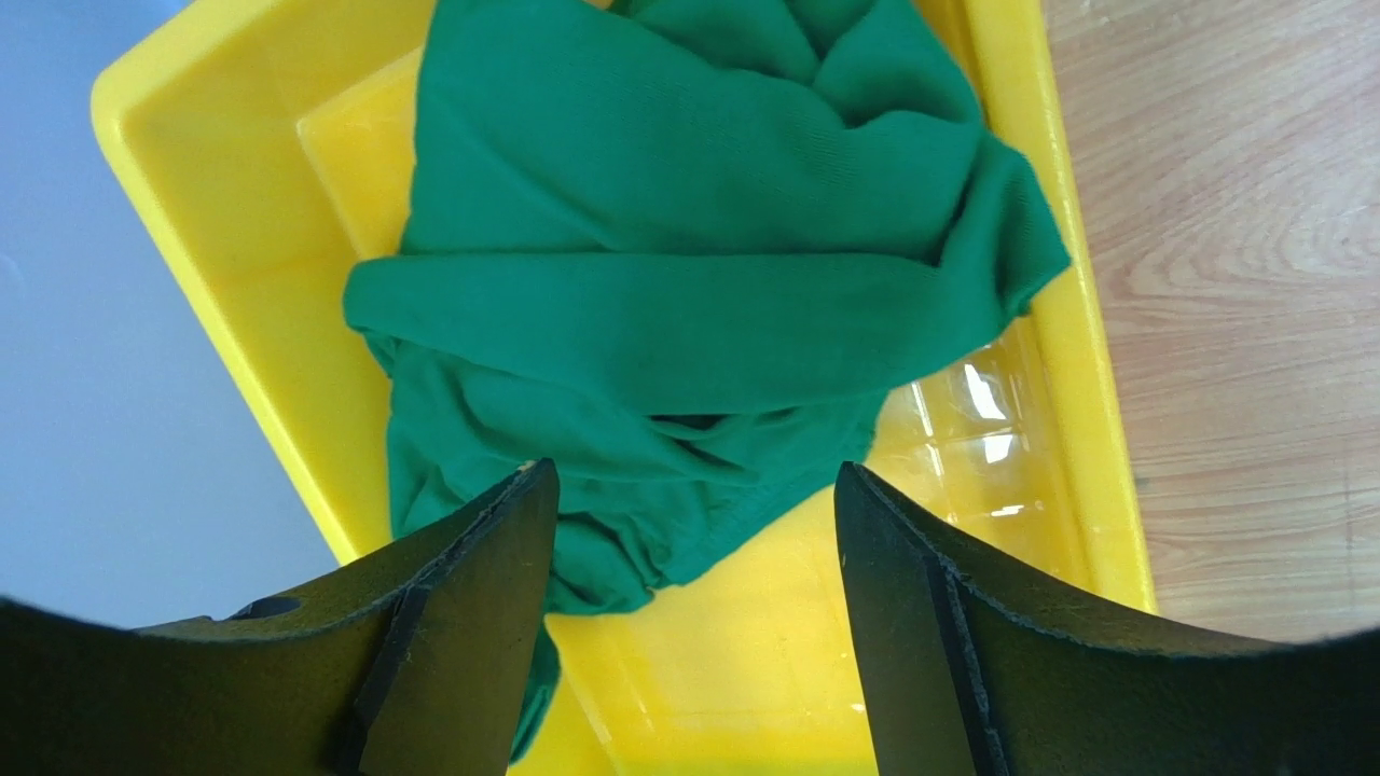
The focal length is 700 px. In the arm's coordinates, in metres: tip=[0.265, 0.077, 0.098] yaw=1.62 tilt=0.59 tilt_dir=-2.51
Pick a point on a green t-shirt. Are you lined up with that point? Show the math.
Green t-shirt: at (698, 244)
Spot straight below the gripper: (752, 410)
Gap right in the image ≈ -0.011 m
Gap up in the image ≈ 0.045 m
Image right, in the arm's axes = (cos(yaw), sin(yaw)) = (cos(1.62), sin(1.62)) = (-0.049, 0.999)
Image up, in the arm's axes = (-sin(yaw), cos(yaw)) = (-0.999, -0.049)
Move = gap right × image right + gap up × image up = -0.011 × (-0.049, 0.999) + 0.045 × (-0.999, -0.049) = (-0.044, -0.013) m
New position = tip + move = (0.265, 0.077) + (-0.044, -0.013) = (0.221, 0.064) m
Distance to move = √((-0.044)² + (-0.013)²) = 0.046 m
Lined up (within 0.02 m)? 0.046 ≥ 0.02, so no
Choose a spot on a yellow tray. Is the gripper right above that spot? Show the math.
Yellow tray: at (212, 209)
Spot straight below the gripper: (752, 410)
Gap right in the image ≈ -0.179 m
Gap up in the image ≈ 0.043 m
Image right, in the arm's axes = (cos(yaw), sin(yaw)) = (cos(1.62), sin(1.62)) = (-0.049, 0.999)
Image up, in the arm's axes = (-sin(yaw), cos(yaw)) = (-0.999, -0.049)
Move = gap right × image right + gap up × image up = -0.179 × (-0.049, 0.999) + 0.043 × (-0.999, -0.049) = (-0.034, -0.181) m
New position = tip + move = (0.265, 0.077) + (-0.034, -0.181) = (0.231, -0.104) m
Distance to move = √((-0.034)² + (-0.181)²) = 0.184 m
Lined up (within 0.02 m)? 0.184 ≥ 0.02, so no
